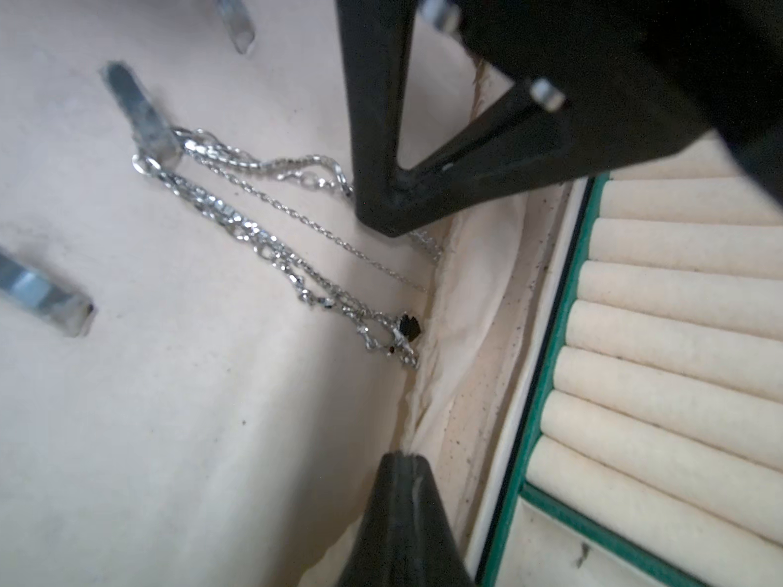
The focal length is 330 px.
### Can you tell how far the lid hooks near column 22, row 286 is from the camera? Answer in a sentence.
The z-distance from the camera to the lid hooks near column 22, row 286 is 7.3 centimeters.

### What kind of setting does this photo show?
The inside of a jewelry box

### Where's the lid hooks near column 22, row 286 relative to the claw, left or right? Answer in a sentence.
Compared with the jaws, the lid hooks near column 22, row 286 are off to the left.

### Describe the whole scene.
A close-up looks into what appears to be a jewelry box with a pale, worn lining. Thin silver-colored chains hang from a clip, and padded cream rolls with green edging sit on the right. Black gripper fingers reach in from the top and bottom.

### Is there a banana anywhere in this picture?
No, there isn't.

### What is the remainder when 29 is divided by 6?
Five

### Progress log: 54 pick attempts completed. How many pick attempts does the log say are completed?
The log says 54 pick attempts are completed.

